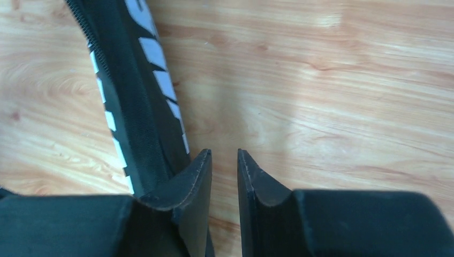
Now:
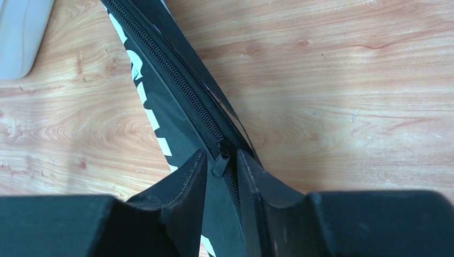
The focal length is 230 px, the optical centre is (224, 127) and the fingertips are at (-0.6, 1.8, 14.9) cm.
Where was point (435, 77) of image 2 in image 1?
[353, 105]
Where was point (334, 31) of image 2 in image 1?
[291, 44]
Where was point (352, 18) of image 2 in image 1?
[307, 37]
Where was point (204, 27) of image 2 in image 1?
[174, 1]
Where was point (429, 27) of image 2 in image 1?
[360, 63]
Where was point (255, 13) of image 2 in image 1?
[225, 3]
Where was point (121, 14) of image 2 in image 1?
out of view
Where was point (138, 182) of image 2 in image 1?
[82, 145]
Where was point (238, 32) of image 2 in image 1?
[206, 18]
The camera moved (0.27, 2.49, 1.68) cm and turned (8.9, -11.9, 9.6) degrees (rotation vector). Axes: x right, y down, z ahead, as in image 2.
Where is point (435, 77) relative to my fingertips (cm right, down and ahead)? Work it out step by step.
In image 1: (353, 105)
Lens distortion: small
Without the rotation = (353, 105) rotated by (-8.9, 11.9, -9.6) degrees = (419, 111)
Disparity in y = 111 - 77 = 34 px
Pixels from centre = 111 - 127 = -16 px
Depth = (focal length · move down - pixels from centre · move ahead) / disparity = (230 · 2.49 - (-16) · 1.68) / 34 = (572.7 - (-26.88)) / 34 = 599.58 / 34 = 17.6 cm
Right of the camera ≈ 16.3 cm
Down from the camera ≈ -3.8 cm
From the fingertips = (right, down, depth) - fingertips = (16.3, -3.8, 17.6) - (-0.6, 1.8, 14.9) = (16.9, -5.6, 2.7) cm
Would closing now pinch that exact spot? no
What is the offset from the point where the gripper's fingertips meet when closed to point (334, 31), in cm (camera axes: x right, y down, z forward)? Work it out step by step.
In image 1: (291, 44)
Lens distortion: small
Without the rotation = (291, 44) rotated by (-8.9, 11.9, -9.6) degrees = (329, 63)
Disparity in y = 63 - 31 = 32 px
Pixels from centre = 63 - 127 = -64 px
Depth = (focal length · move down - pixels from centre · move ahead) / disparity = (230 · 2.49 - (-64) · 1.68) / 32 = (572.7 - (-107.52)) / 32 = 680.22 / 32 = 21.3 cm
Right of the camera = (x - centre x) · depth / focal length = (334 - 224) · 21.3 / 230 = 10.2 cm
Down from the camera = (y - centre y) · depth / focal length = (31 - 127) · 21.3 / 230 = -8.9 cm
From the fingertips = (right, down, depth) - fingertips = (10.2, -8.9, 21.3) - (-0.6, 1.8, 14.9) = (10.8, -10.7, 6.4) cm
Would closing now pinch that exact spot? no
